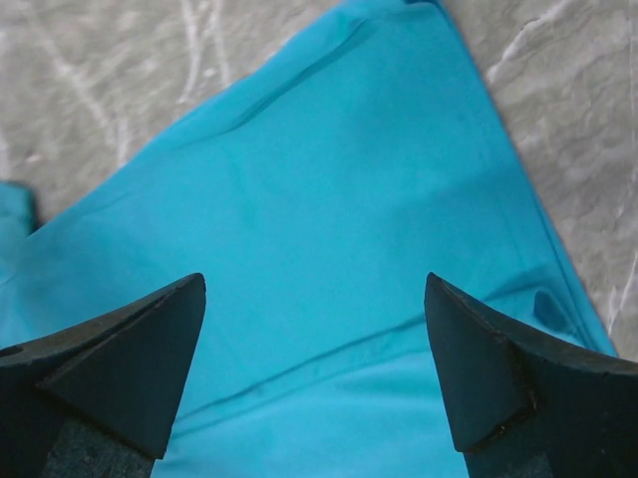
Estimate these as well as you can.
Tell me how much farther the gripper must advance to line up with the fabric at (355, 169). About 0.104 metres.
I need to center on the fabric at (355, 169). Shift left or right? Easy: right.
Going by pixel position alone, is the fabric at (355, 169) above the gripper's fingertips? Yes.
